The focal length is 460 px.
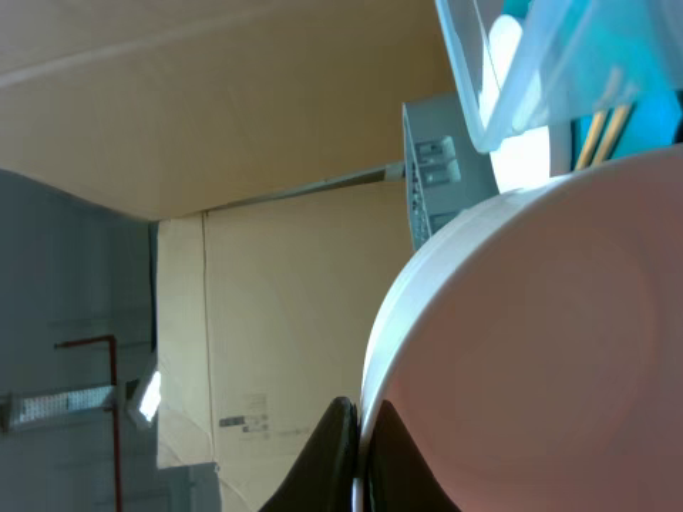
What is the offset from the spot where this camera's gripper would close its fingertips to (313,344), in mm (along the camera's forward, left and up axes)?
(1088, 73, -192)

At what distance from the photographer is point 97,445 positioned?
289.6cm

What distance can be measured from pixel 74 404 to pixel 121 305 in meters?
0.668

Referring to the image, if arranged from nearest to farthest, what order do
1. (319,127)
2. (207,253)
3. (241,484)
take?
1. (319,127)
2. (241,484)
3. (207,253)

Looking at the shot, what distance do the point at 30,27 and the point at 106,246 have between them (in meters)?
2.805

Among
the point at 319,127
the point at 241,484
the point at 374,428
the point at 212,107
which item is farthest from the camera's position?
the point at 241,484

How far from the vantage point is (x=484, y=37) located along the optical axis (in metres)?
0.197

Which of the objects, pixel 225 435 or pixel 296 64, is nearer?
pixel 296 64

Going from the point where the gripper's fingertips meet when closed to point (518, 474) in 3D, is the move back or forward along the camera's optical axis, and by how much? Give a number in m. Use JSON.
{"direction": "forward", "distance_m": 0.041}

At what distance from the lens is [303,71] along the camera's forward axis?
0.659 meters

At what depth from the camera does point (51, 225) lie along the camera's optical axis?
304.5 centimetres

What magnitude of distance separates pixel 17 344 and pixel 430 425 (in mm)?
3528

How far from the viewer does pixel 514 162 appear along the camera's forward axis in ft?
1.441

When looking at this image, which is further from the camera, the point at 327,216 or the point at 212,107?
the point at 327,216

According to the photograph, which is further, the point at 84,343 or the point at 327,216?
the point at 84,343

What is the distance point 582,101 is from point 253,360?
44.13 inches

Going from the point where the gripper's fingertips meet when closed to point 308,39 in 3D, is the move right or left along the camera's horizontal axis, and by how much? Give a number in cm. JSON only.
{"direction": "left", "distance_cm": 4.6}

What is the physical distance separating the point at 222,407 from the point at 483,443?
45.34 inches

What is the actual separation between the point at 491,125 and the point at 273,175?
880 millimetres

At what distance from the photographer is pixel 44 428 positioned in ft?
9.525

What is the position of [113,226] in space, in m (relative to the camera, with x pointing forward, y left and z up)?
(3.047, 1.478, 0.189)

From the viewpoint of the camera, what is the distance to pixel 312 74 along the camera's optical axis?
2.197 feet

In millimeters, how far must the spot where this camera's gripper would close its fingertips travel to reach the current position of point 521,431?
66

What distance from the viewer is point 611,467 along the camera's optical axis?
13.3cm

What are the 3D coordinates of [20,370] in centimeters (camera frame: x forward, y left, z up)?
(293.9, 199.6, -71.4)

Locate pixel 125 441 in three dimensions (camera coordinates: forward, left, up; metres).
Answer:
(2.898, 1.329, -1.149)

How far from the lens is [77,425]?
2.909 m
